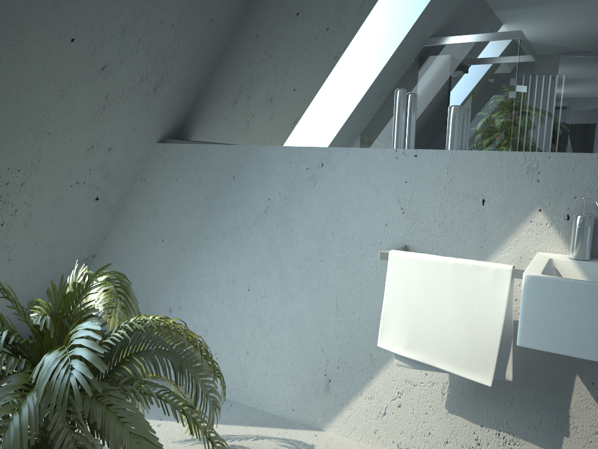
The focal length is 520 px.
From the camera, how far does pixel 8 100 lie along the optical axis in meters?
1.84

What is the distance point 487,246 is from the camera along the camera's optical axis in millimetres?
1831

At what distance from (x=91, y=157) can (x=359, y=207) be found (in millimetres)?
1230

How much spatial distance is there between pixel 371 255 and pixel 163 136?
1.24 metres

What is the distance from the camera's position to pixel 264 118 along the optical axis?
2390 mm

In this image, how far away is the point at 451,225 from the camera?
189cm

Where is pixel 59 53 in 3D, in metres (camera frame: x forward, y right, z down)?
(1.85, -0.86, -0.61)

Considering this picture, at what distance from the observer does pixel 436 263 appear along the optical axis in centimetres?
172

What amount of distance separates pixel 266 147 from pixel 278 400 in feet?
3.76

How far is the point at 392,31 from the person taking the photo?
80.4 inches

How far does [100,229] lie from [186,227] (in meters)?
0.55

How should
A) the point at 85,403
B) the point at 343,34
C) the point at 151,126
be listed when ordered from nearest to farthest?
1. the point at 85,403
2. the point at 343,34
3. the point at 151,126

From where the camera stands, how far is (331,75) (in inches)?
86.5

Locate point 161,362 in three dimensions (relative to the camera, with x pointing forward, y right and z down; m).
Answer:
(1.60, -0.42, 0.43)

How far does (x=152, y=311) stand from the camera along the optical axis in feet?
8.96

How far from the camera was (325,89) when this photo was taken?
7.28 feet

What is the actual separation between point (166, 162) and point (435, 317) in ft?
4.99

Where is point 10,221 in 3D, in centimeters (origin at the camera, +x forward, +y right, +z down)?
(226, -126, -1)

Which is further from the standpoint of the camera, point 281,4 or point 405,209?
point 281,4

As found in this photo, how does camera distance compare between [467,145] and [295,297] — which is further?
[295,297]

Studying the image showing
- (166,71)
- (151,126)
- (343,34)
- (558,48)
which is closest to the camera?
(558,48)

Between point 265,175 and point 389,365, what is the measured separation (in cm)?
95
